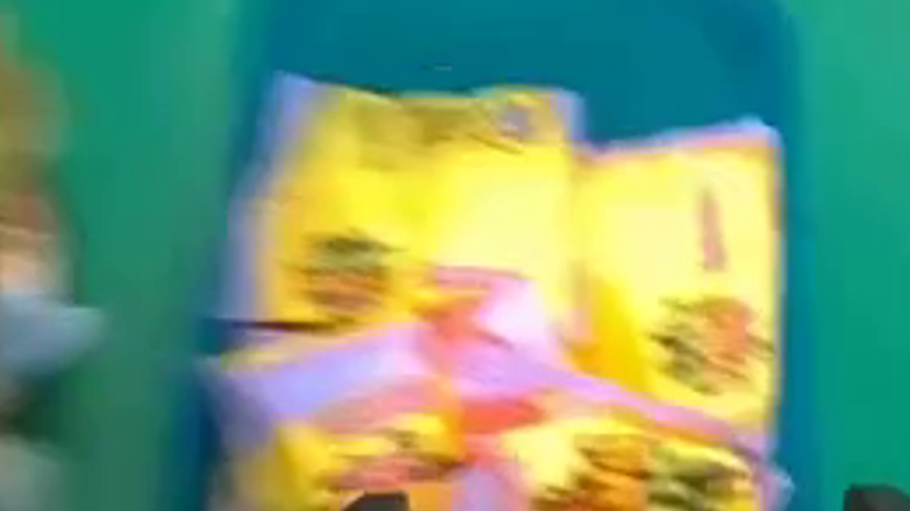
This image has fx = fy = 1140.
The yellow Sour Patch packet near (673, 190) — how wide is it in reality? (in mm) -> 43 mm
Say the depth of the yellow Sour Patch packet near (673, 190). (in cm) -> 26.6 cm
